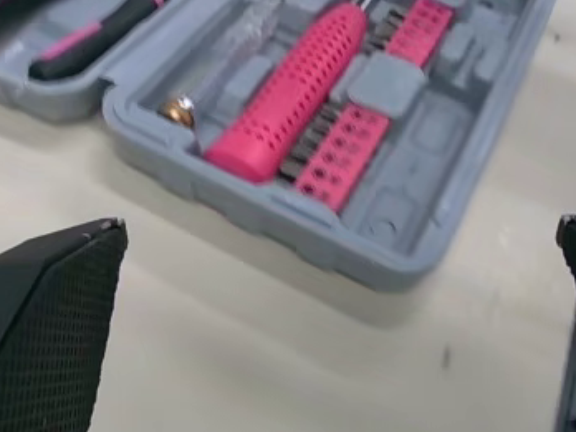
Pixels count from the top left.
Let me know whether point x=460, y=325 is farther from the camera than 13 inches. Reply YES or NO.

NO

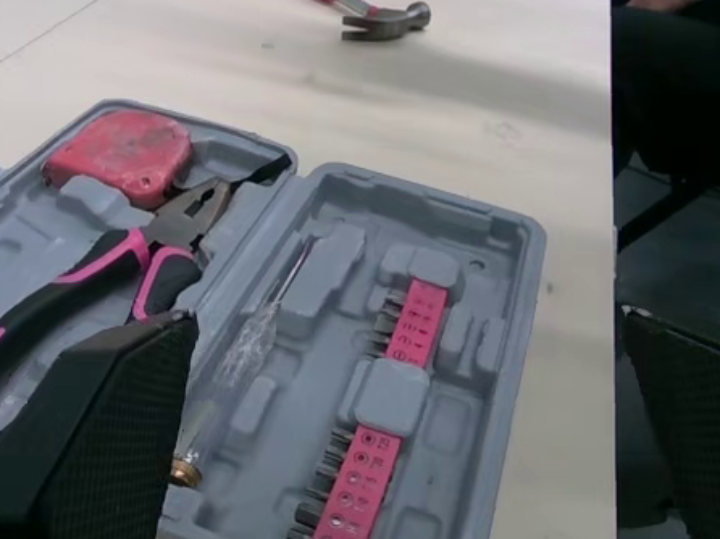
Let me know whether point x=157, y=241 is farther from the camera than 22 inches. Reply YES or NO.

NO

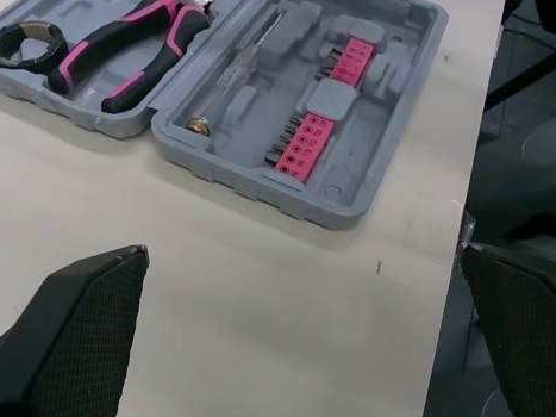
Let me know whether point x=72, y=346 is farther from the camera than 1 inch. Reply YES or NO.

YES

